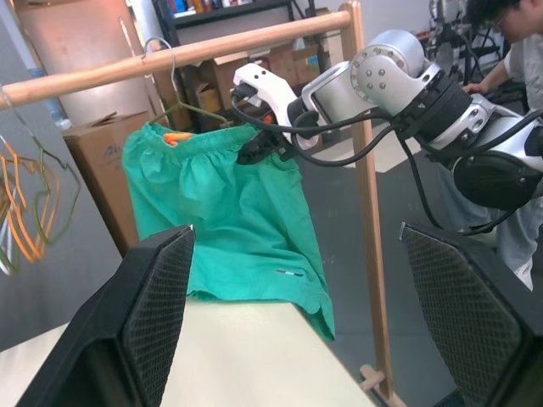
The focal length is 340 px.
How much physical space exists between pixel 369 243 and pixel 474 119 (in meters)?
0.531

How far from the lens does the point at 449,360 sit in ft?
0.266

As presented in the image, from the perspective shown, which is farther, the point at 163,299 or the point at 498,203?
the point at 498,203

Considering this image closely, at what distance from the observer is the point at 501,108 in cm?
30.8

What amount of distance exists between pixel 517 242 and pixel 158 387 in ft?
4.670

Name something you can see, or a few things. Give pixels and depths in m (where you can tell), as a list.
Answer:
- wooden rail [102,75]: 0.465 m
- person [518,52]
- teal-green shorts [229,204]: 0.480 m

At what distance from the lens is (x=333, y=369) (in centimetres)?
32.5

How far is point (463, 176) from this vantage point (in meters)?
0.324

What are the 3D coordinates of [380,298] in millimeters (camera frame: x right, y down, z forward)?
(282, 242, 861)

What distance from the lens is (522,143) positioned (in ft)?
0.968

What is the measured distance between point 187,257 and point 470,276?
7.2cm

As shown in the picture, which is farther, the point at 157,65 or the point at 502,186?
the point at 157,65

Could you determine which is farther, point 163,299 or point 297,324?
point 297,324

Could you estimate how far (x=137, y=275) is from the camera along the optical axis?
0.069 meters

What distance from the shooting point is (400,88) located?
0.292 m

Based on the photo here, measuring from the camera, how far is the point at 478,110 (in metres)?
0.292

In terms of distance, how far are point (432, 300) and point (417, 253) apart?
0.014 metres

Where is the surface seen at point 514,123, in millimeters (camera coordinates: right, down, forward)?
(220, -74, 299)
